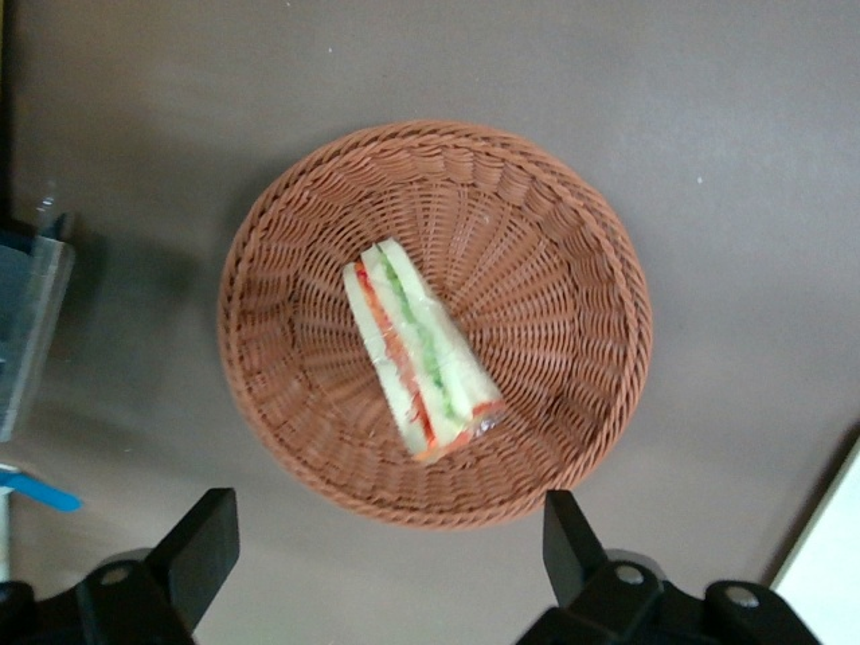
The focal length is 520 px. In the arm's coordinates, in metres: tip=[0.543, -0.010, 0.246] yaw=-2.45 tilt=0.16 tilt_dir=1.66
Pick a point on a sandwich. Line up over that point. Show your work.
Sandwich: pixel (417, 350)
Where the gripper would land: (435, 339)
Gap right in the image ≈ -0.011 m
Gap up in the image ≈ -0.005 m
Image right, in the arm's axes = (cos(yaw), sin(yaw)) = (cos(-2.45), sin(-2.45)) = (-0.770, -0.638)
Image up, in the arm's axes = (-sin(yaw), cos(yaw)) = (0.638, -0.770)
Move = gap right × image right + gap up × image up = -0.011 × (-0.770, -0.638) + (-0.005) × (0.638, -0.770) = (0.005, 0.011) m
New position = tip + move = (0.543, -0.010) + (0.005, 0.011) = (0.548, 0.001) m
Length of the move = √(0.005² + 0.011²) = 0.012 m
Lined up before moving (within 0.02 m)? 0.012 < 0.02, so yes
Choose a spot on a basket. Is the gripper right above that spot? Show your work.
Basket: pixel (565, 241)
Where the gripper would land: (435, 339)
Gap right in the image ≈ 0.084 m
Gap up in the image ≈ 0.051 m
Image right, in the arm's axes = (cos(yaw), sin(yaw)) = (cos(-2.45), sin(-2.45)) = (-0.770, -0.638)
Image up, in the arm's axes = (-sin(yaw), cos(yaw)) = (0.638, -0.770)
Move = gap right × image right + gap up × image up = 0.084 × (-0.770, -0.638) + 0.051 × (0.638, -0.770) = (-0.032, -0.093) m
New position = tip + move = (0.543, -0.010) + (-0.032, -0.093) = (0.511, -0.103) m
Length of the move = √((-0.032)² + (-0.093)²) = 0.098 m
Lined up (within 0.02 m)? 0.098 ≥ 0.02, so no
